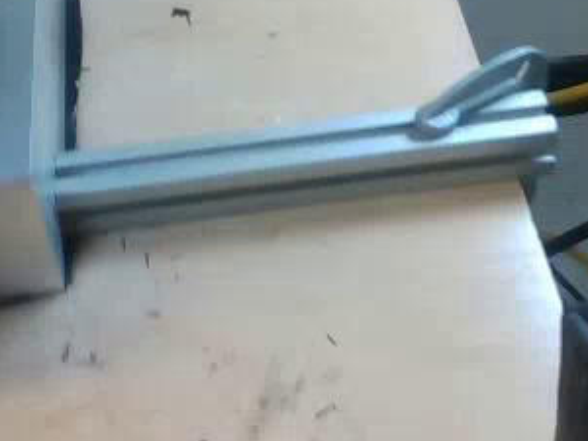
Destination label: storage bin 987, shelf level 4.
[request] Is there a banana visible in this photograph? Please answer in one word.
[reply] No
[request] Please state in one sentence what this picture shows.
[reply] The picture shows a grooved, silver-grey metal bar with a looped piece near one end, lying across a light wood-coloured surface marked with dark specks, with dark and yellow cable-like items at the right edge.
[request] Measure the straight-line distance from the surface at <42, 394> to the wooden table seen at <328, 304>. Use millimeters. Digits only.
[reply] 135
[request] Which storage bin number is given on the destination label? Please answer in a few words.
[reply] Storage bin 987.
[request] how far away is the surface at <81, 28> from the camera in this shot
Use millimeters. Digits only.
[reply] 705
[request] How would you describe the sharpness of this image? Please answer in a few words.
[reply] Rather soft and slightly blurry.
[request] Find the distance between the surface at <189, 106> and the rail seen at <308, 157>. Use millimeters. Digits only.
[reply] 102
